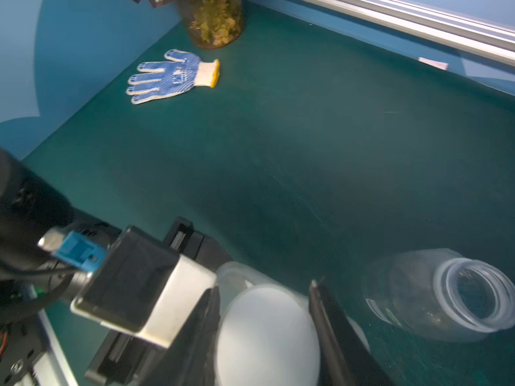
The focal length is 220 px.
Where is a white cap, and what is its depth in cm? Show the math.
Location: (266, 332)
Edges: (217, 334), (316, 334)
Size in the image = 316 - 217 = 99 px
Real size ≈ 3.4 cm
Distance = focal length * real size / size in the image = 220 * 3.4 / 99 = 7.6 cm
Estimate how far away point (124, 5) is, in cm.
52.9
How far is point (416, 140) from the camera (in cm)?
36.7
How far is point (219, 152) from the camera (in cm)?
41.6
